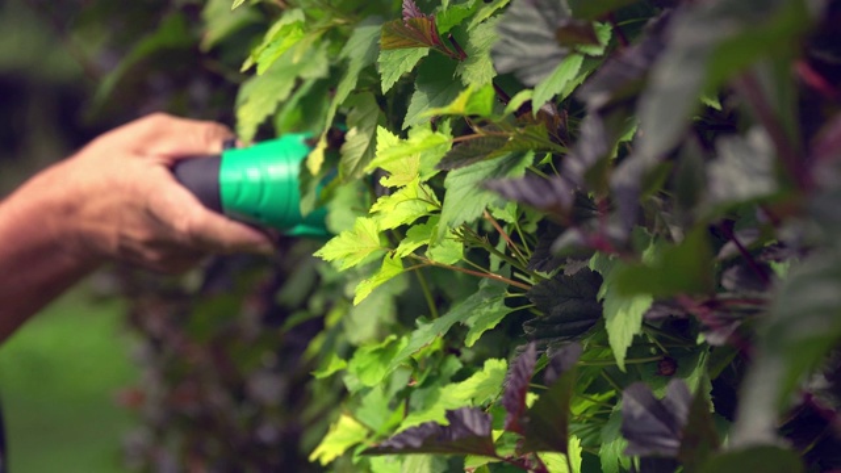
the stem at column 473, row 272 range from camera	101.0 centimeters
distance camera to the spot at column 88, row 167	139.5 centimeters
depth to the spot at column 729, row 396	91.6 centimeters
